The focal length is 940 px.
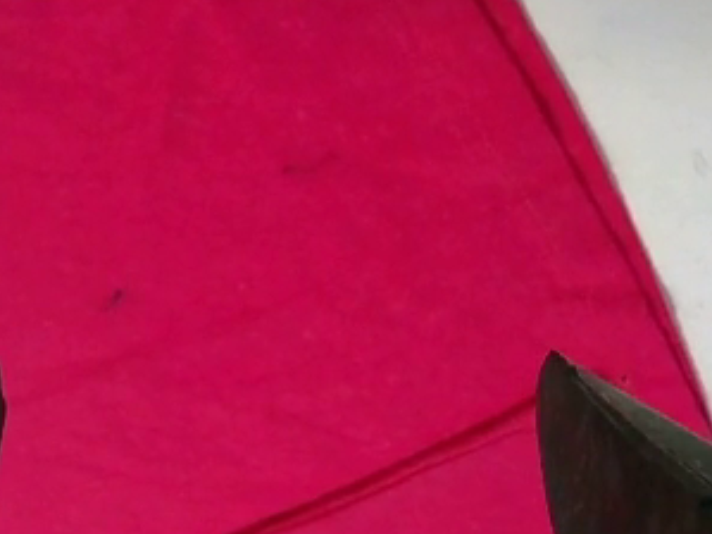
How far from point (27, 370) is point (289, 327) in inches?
3.82

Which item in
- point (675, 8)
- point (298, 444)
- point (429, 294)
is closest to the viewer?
point (675, 8)

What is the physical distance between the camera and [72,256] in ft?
0.948

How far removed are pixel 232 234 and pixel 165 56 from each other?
6.0cm

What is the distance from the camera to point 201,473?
13.85 inches

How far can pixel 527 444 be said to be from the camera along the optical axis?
328 mm

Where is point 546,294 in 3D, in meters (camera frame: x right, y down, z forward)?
(0.057, 0.008, 0.288)

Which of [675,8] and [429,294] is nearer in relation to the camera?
[675,8]

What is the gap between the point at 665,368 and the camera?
0.991ft

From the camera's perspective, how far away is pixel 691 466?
0.101m

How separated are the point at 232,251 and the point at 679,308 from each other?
0.137 metres

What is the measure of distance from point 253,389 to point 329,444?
0.121 ft

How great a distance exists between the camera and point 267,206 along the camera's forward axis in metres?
0.273

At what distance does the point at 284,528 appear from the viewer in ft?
1.199

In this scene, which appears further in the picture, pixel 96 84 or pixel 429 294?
pixel 429 294

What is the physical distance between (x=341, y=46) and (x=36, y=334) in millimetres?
149

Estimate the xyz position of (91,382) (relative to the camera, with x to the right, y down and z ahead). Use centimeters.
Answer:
(-9.3, 4.1, 32.4)

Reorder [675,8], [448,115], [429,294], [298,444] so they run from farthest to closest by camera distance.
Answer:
[298,444] > [429,294] > [448,115] > [675,8]

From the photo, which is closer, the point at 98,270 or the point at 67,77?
the point at 67,77

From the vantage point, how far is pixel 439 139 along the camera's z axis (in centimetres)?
25.6

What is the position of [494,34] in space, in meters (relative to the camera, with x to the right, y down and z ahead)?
(0.034, -0.058, 0.236)

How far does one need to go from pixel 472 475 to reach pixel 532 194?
0.400 feet

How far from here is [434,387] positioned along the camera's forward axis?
316 mm
